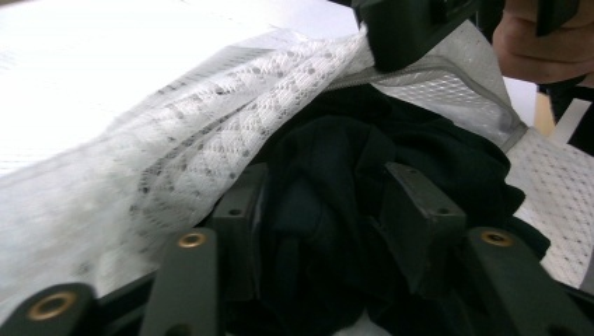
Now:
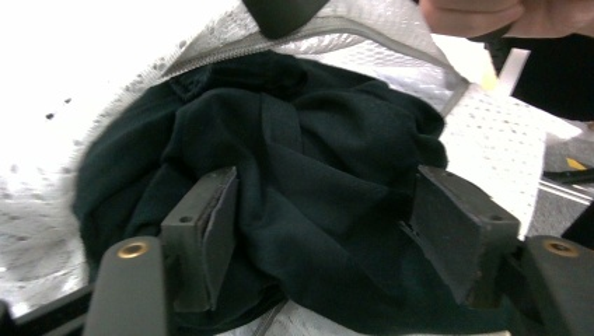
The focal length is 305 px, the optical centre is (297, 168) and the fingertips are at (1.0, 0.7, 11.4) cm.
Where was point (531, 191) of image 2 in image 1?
[588, 240]
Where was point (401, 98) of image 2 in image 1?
[470, 136]
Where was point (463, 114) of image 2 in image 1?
[519, 156]
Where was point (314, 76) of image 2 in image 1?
[391, 109]
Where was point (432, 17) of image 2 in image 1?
[506, 62]
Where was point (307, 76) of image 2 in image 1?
[391, 109]
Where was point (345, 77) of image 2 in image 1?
[415, 112]
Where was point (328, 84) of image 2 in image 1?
[402, 118]
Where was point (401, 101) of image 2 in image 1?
[471, 139]
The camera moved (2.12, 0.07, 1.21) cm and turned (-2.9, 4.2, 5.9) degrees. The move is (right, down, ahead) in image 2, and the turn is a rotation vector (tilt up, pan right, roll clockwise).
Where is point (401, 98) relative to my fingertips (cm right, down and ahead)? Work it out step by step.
Match in image 1: (470, 136)
Lens distortion: small
Corrected for the turn = (470, 136) rotated by (2.9, -4.2, -5.9) degrees = (438, 106)
Shift in x = 438 − 401 = 37 px
Pixels from centre = 438 − 297 = 141 px
Depth = (focal length × move right − pixels from centre × move ahead) / shift = (305 × 2.12 − 141 × 1.21) / 37 = (646.6 − 170.61) / 37 = 475.99 / 37 = 12.9 cm
Right of the camera = (x − centre x) × depth / focal length = (401 − 297) × 12.9 / 305 = 4.4 cm
Down from the camera = (y − centre y) × depth / focal length = (98 − 168) × 12.9 / 305 = -3.0 cm
Offset = (right, down, depth) − fingertips = (4.4, -3.0, 12.9) − (1.0, 0.7, 11.4) = (3.4, -3.7, 1.5) cm
Between the fingers? no
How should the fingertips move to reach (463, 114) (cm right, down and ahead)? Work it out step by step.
Match in image 1: (519, 156)
Lens distortion: small, but the shift is too small to rely on once the turn is undone
Estimated depth ≈ 20.4 cm
Right of the camera = (x − centre x) × depth / focal length = (463 − 297) × 20.4 / 305 = 11.1 cm
Down from the camera = (y − centre y) × depth / focal length = (114 − 168) × 20.4 / 305 = -3.6 cm
Offset = (right, down, depth) − fingertips = (11.1, -3.6, 20.4) − (1.0, 0.7, 11.4) = (10.1, -4.3, 9.0) cm
Between the fingers? no
